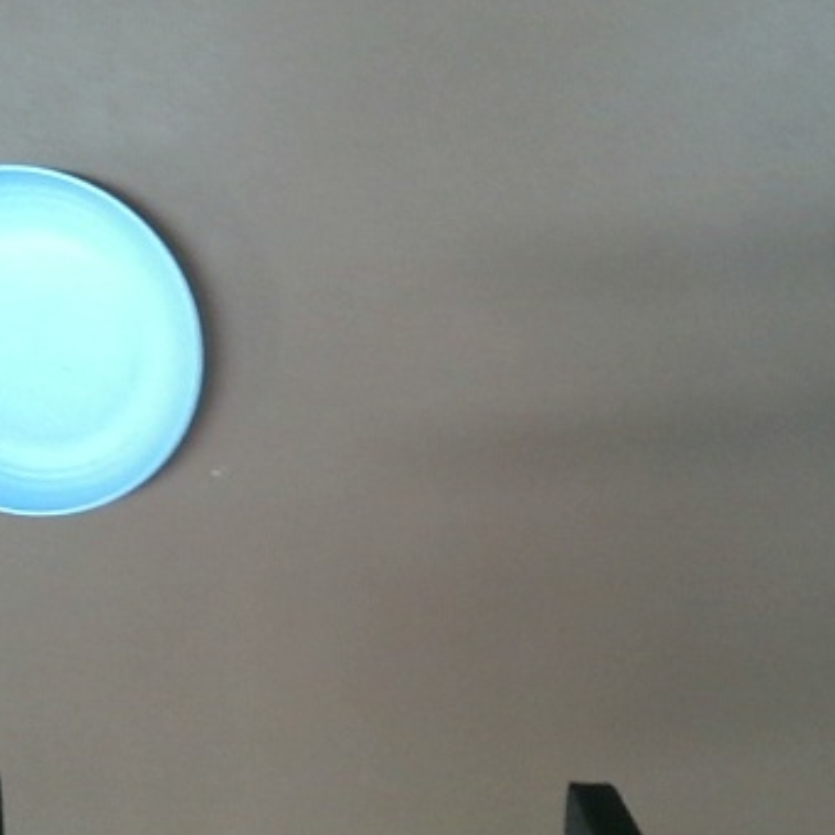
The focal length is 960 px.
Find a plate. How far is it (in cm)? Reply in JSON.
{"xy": [23, 323], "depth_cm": 55.1}
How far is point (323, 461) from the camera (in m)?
0.580
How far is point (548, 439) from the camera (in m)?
0.576
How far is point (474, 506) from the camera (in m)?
0.588
